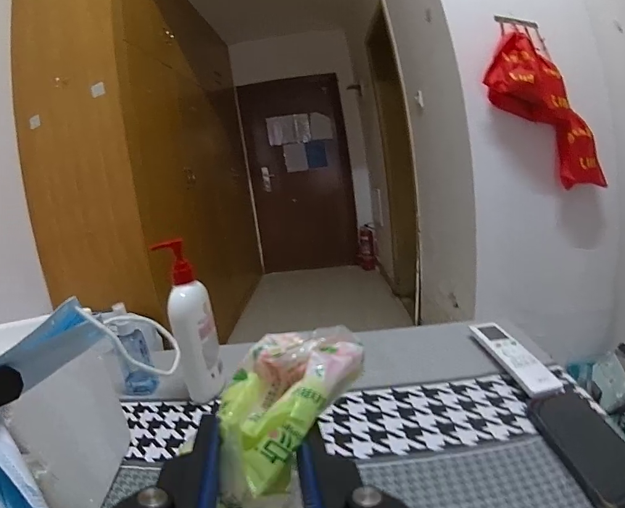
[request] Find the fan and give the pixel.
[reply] Fan not visible.
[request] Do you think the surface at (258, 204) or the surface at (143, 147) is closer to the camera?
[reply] surface at (143, 147)
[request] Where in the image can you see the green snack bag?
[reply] (289, 396)
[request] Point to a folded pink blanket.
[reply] Folded pink blanket not found.
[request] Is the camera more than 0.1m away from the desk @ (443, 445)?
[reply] Yes.
